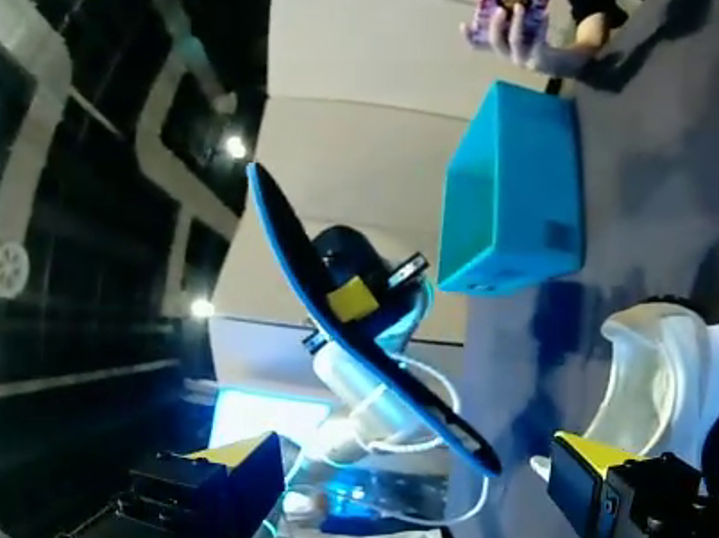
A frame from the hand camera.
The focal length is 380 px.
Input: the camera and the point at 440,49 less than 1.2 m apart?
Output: no
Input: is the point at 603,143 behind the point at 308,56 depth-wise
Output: no
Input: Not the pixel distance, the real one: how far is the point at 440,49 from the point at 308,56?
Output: 0.81 m
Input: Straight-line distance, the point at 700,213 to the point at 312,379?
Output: 2.01 m
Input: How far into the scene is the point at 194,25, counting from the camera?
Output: 3.71 m
